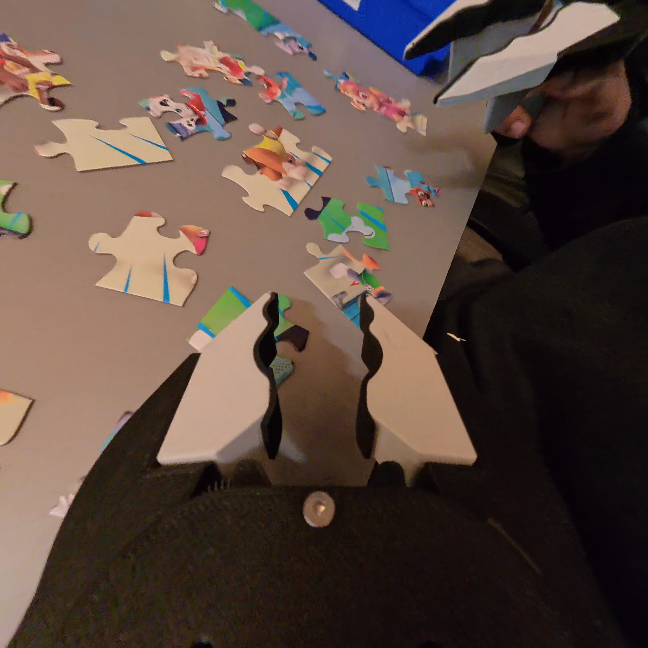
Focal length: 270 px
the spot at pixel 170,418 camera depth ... 0.07 m
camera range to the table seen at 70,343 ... 0.13 m
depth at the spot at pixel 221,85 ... 0.24 m
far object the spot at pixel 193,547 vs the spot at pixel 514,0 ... the spot at pixel 514,0
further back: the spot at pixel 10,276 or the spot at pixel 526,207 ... the spot at pixel 526,207
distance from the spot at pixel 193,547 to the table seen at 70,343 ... 0.14 m
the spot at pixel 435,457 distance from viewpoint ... 0.06 m
